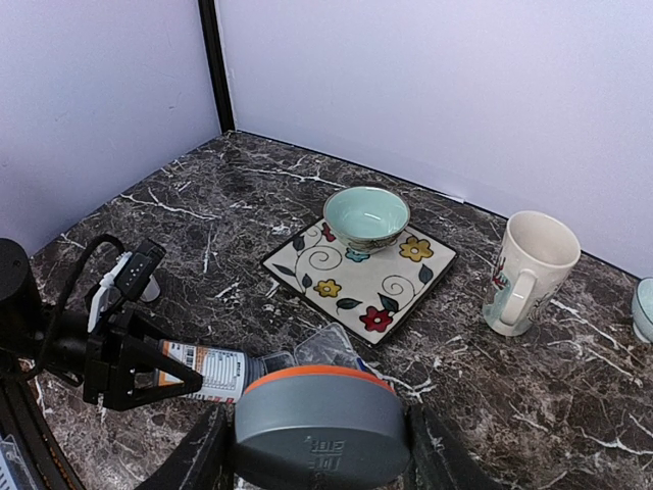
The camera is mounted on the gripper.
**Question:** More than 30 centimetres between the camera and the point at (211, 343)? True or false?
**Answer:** True

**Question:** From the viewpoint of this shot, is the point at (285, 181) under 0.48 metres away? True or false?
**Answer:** False

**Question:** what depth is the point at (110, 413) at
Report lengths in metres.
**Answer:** Roughly 0.335 metres

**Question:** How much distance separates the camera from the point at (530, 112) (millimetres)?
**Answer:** Roughly 459 millimetres

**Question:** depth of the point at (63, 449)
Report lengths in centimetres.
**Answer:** Roughly 29.1 centimetres

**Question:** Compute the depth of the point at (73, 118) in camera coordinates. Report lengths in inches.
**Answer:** Roughly 22.8 inches

